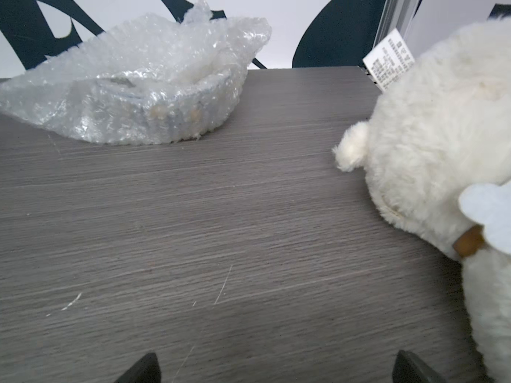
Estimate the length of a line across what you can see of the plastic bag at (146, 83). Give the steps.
Real span ≈ 21.9 cm
Edge pixels: (19, 119), (257, 52)
Span in the image = sqrt((257 - 19)^2 + (119 - 52)^2) = 247 px
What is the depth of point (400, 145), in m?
0.15
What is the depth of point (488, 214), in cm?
12.1
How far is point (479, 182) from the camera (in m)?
0.13
